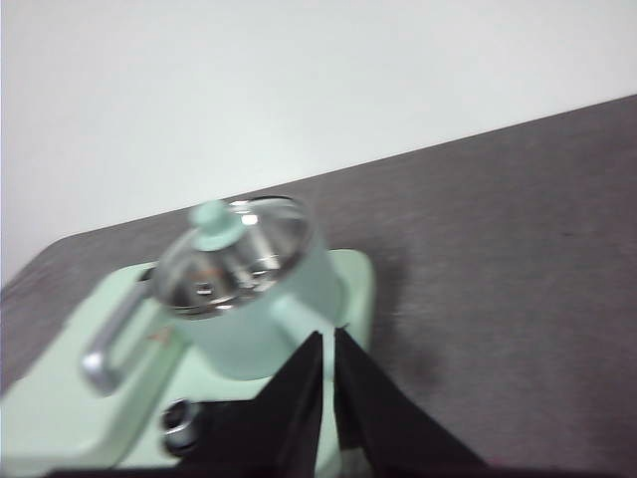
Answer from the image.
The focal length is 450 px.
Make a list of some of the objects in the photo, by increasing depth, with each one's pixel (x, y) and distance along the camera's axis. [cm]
1. mint green toy stove: [53, 417]; 38.7 cm
2. mint green toy pot: [335, 296]; 40.4 cm

